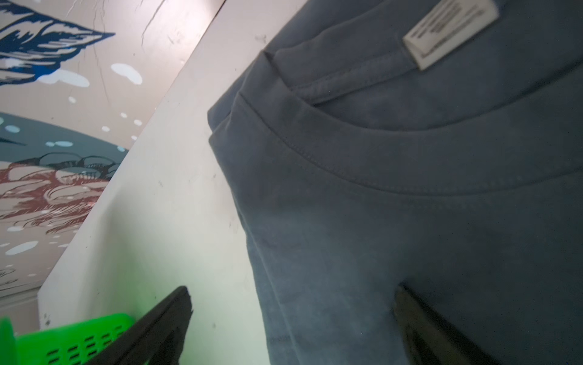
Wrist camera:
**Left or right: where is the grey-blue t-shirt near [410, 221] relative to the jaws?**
right

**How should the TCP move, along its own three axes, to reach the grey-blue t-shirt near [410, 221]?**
right 0.053 m, up 0.031 m and forward 0.013 m

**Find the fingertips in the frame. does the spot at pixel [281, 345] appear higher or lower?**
lower

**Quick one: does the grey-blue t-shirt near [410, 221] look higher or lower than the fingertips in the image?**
higher

